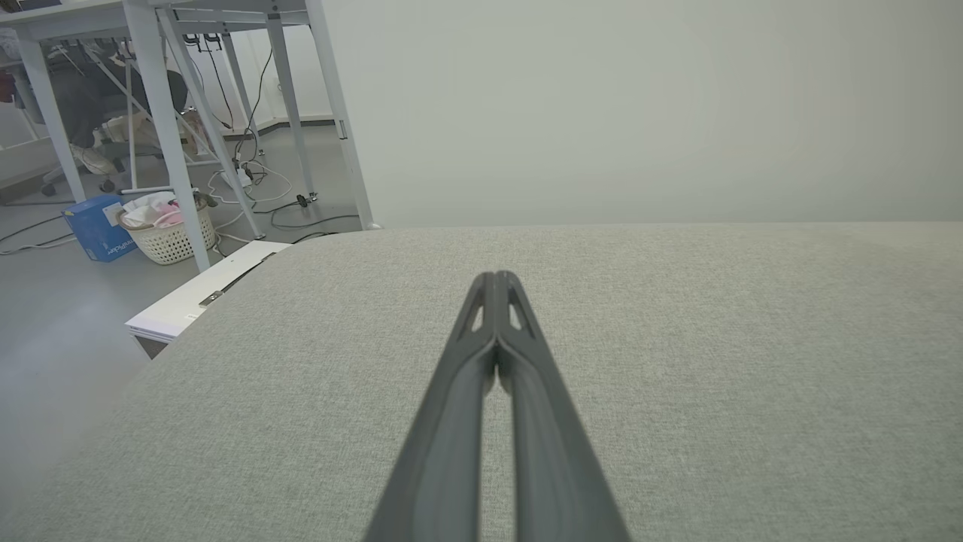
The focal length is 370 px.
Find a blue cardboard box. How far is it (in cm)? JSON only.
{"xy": [105, 239], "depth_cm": 122.8}
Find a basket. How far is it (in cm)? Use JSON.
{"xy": [162, 242], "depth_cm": 114.3}
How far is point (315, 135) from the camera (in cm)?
273.0
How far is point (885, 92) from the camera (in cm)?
51.8
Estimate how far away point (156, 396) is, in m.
0.282
